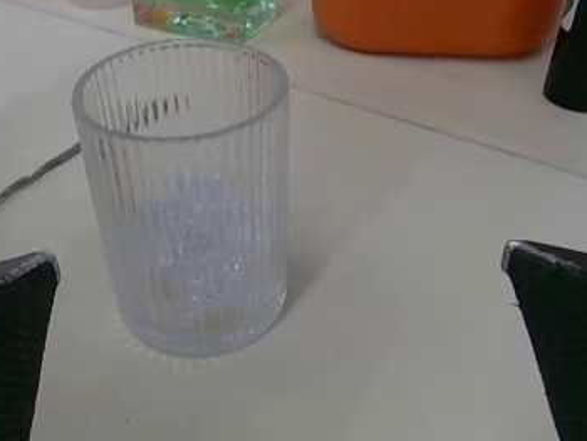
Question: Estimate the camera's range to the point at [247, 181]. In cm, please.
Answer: Roughly 19.5 cm from the viewpoint.

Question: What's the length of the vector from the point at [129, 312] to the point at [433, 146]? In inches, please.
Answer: approx 7.2 in

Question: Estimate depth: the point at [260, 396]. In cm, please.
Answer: Roughly 22.4 cm from the viewpoint.

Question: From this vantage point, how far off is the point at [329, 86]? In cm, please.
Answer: About 39.2 cm from the camera.

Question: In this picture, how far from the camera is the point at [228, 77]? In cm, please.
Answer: Maybe 23.1 cm.

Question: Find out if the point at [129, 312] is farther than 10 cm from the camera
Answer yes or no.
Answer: yes

